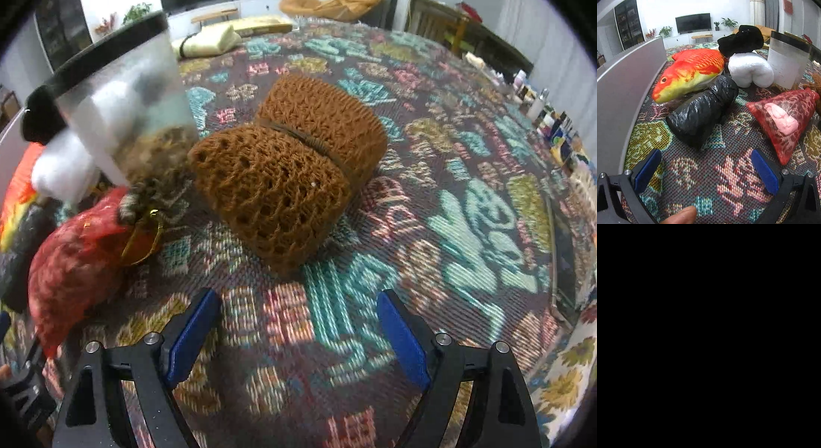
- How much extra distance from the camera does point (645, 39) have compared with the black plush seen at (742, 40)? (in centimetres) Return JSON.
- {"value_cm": 193.3}
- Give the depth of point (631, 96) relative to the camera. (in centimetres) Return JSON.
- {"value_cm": 15.5}
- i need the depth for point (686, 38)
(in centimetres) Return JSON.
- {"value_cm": 223.2}
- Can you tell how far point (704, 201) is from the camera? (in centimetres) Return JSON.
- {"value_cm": 8.0}
